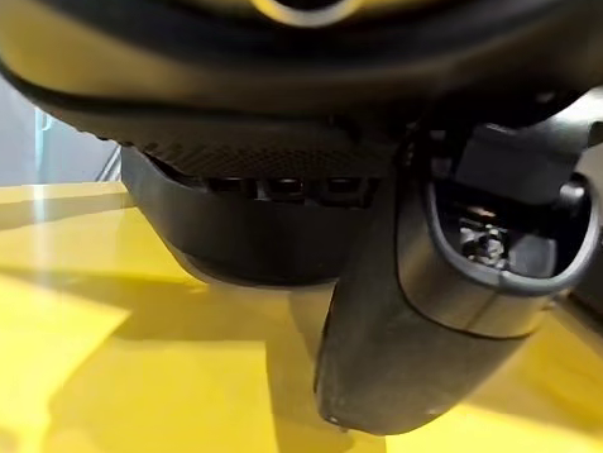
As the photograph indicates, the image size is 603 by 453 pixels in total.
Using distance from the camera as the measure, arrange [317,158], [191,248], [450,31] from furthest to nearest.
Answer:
1. [191,248]
2. [317,158]
3. [450,31]

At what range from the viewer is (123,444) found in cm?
9.2

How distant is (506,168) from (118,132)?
0.062 meters

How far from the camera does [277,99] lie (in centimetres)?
5.6

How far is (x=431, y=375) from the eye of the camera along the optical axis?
6.7 cm

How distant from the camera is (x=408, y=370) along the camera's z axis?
6.8 centimetres

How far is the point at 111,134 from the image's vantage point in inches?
2.62

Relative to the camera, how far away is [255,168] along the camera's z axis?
8.0cm

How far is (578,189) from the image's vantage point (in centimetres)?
5.7

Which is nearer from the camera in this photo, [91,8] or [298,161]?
[91,8]

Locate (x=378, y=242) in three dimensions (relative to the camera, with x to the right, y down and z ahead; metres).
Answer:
(0.013, 0.003, 0.066)

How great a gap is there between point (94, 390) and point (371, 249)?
0.291ft

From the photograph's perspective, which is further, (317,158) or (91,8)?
(317,158)

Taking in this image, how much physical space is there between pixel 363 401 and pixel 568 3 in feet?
0.238

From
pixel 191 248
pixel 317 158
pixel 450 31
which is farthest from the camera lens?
pixel 191 248

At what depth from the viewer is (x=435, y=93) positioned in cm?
5.3

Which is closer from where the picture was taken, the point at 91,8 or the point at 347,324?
the point at 91,8

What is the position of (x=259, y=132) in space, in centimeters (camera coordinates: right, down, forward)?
(-0.7, -1.5, 6.3)

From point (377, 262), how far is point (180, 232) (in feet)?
0.280

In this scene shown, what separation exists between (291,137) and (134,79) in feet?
0.078

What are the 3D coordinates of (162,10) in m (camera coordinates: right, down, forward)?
(-0.017, -0.026, 0.049)

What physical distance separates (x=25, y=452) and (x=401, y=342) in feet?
0.291

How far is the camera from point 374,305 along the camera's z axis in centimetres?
6.6
